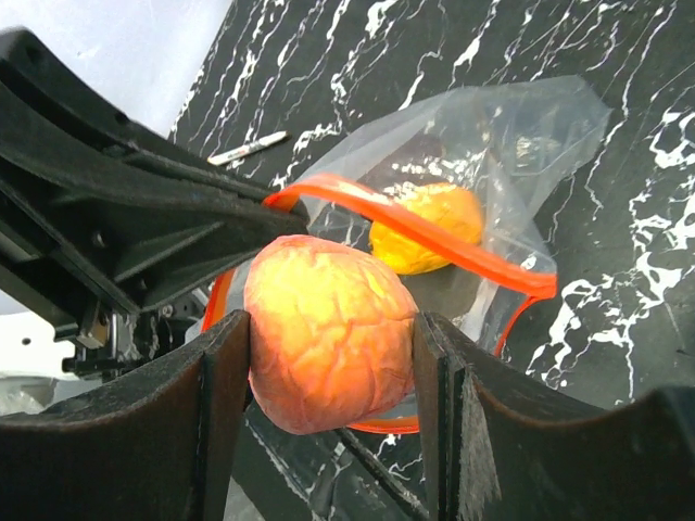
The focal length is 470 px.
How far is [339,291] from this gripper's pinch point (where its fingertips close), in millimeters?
17

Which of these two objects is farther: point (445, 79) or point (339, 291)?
point (445, 79)

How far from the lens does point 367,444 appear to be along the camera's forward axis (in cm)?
40.6

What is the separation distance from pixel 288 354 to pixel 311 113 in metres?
0.428

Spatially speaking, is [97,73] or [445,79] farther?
[97,73]

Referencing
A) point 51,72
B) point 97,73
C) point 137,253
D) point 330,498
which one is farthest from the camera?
point 97,73

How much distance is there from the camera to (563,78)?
363mm

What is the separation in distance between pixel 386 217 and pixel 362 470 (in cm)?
30.1

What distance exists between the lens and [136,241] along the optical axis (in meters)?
0.188

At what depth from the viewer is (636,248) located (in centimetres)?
31.3

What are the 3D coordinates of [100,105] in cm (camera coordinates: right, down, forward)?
(-9.0, -5.6, 17.3)

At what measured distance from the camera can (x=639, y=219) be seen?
0.315 metres

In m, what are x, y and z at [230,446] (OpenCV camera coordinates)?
(-0.030, 0.048, 0.120)

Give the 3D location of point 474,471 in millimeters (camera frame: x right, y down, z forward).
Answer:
(22, 36, 79)

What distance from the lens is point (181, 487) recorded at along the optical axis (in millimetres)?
85

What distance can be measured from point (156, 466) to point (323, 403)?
61mm

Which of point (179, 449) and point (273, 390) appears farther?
point (273, 390)

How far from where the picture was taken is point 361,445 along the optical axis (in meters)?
0.409

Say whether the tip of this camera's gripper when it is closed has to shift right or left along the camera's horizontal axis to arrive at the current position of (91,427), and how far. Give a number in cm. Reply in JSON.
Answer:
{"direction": "left", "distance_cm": 2.6}

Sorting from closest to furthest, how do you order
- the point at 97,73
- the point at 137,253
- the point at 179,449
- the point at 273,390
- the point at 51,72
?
1. the point at 179,449
2. the point at 273,390
3. the point at 51,72
4. the point at 137,253
5. the point at 97,73

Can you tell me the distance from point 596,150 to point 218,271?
28.7 cm

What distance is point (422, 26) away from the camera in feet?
1.472

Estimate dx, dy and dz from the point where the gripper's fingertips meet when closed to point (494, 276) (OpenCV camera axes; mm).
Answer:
(64, -12, 39)

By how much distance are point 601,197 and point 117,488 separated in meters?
0.352

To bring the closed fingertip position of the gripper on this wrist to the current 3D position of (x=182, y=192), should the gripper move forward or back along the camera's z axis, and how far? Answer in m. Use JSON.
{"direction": "forward", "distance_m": 0.026}

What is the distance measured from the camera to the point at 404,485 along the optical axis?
14.95 inches

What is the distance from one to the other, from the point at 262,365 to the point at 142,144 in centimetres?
10.0
